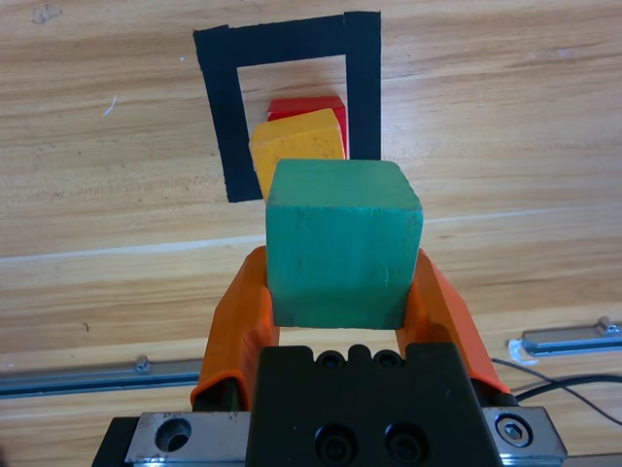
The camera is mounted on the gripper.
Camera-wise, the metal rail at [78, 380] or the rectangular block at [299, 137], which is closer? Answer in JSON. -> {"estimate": "rectangular block"}
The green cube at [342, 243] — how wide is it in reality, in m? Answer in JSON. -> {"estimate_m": 0.040}
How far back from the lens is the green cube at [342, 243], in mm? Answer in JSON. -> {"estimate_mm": 100}
